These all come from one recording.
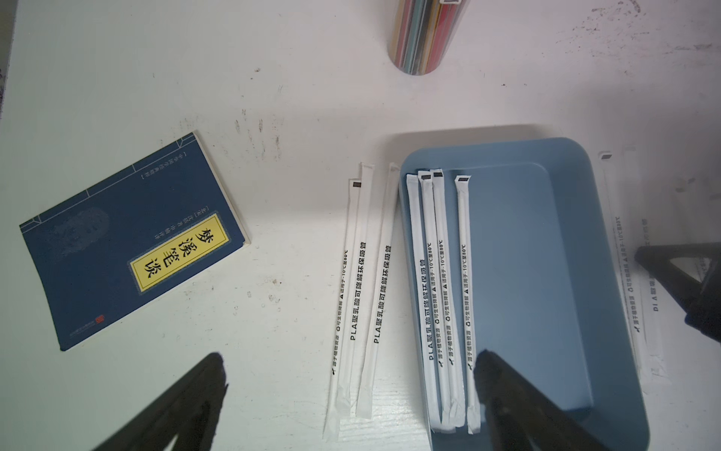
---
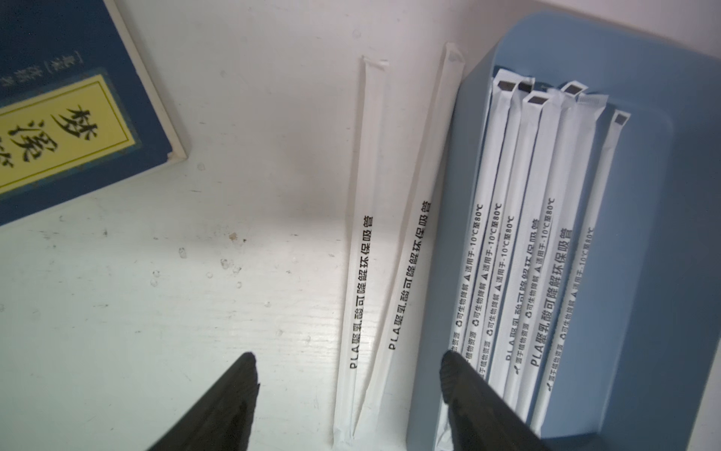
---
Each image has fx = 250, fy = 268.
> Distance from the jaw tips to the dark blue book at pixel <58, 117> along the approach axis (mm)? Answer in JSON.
{"answer_mm": 57}
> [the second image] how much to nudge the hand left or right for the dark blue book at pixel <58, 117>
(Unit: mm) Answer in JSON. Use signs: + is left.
{"left_mm": 132}
